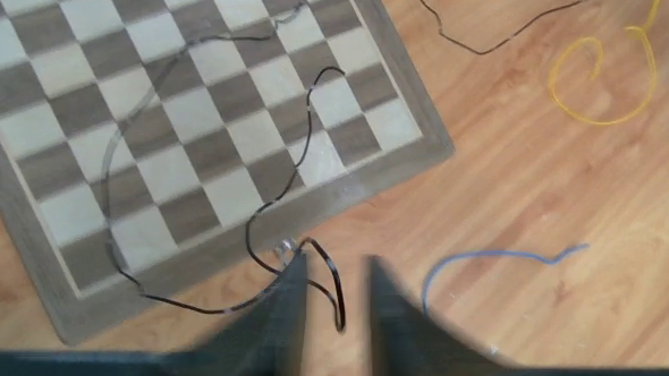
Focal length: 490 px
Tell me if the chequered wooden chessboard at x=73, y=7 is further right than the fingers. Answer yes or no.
no
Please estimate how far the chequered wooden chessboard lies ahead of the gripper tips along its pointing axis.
Something like 8.5 in.
